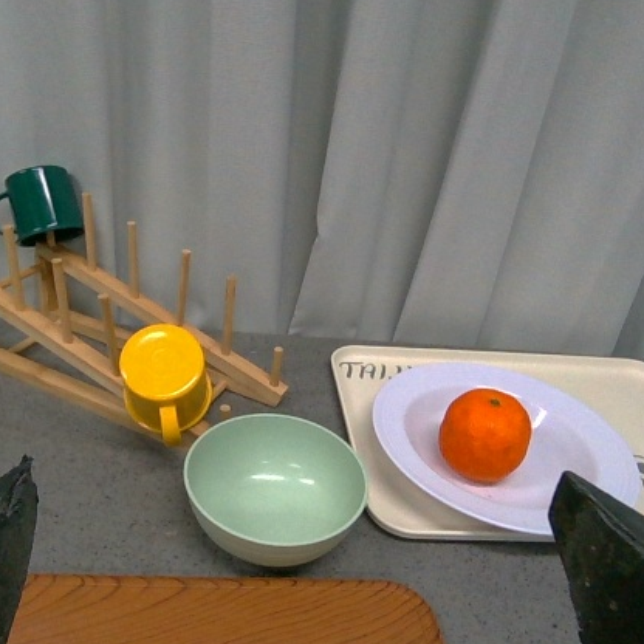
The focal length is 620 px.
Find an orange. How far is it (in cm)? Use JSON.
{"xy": [485, 432], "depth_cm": 50.1}
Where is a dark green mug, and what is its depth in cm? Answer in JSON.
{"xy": [41, 197], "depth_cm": 63.7}
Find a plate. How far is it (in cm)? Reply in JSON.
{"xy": [575, 440], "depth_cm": 58.9}
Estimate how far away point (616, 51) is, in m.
0.567
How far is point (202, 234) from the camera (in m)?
0.679
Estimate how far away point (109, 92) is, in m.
0.614
